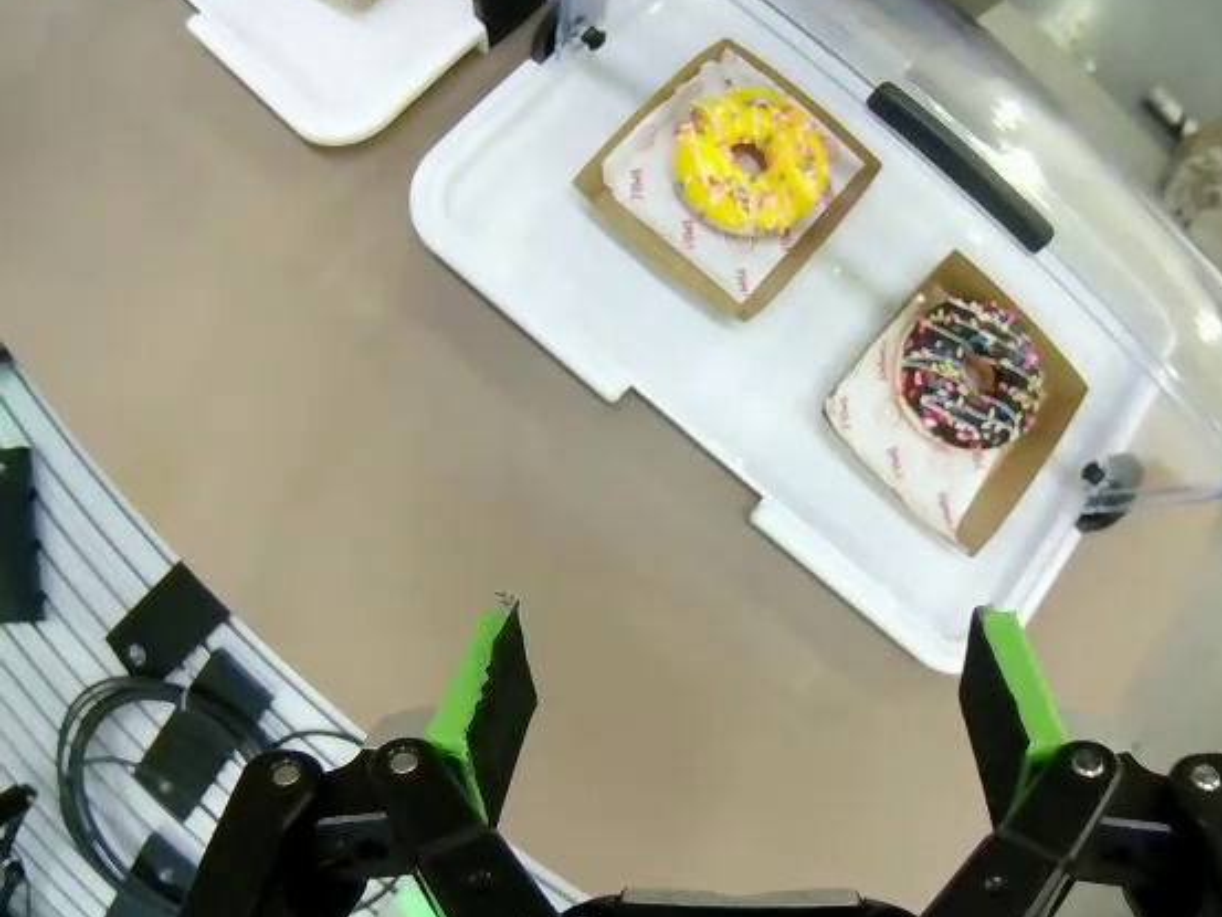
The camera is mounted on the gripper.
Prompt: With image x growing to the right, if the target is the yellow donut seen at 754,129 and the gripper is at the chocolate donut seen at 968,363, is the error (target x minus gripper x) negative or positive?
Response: Negative

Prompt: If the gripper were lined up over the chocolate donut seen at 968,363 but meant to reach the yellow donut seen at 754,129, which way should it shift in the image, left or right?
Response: Left

